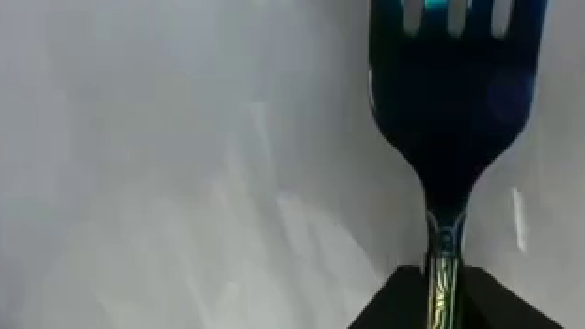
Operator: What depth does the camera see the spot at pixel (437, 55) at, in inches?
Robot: 3.8 in or so.
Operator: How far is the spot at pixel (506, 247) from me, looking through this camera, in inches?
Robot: The depth is 5.0 in.
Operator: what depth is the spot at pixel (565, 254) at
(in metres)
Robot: Somewhere near 0.126 m.
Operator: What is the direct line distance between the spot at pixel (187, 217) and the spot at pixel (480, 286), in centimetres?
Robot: 6.5 cm or so.
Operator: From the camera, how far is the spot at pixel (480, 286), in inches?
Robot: Approximately 3.7 in.
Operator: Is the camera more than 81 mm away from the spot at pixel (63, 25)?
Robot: yep
